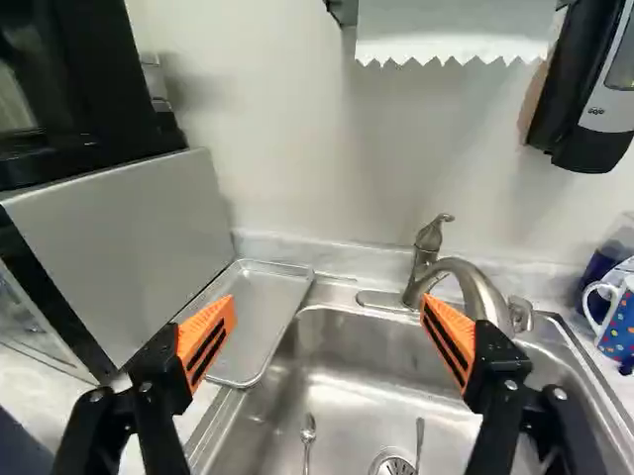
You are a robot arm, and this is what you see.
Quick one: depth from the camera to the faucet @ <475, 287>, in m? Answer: It's 0.293 meters away.
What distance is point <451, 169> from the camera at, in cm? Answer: Looks like 48.2 centimeters.
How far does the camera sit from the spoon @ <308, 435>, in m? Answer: Estimated at 0.498 meters.
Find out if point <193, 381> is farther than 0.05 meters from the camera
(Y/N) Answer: Y
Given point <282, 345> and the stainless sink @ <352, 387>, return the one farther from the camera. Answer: The stainless sink @ <352, 387>, it's more distant.
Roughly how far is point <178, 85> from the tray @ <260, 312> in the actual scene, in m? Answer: That's roughly 0.543 meters.
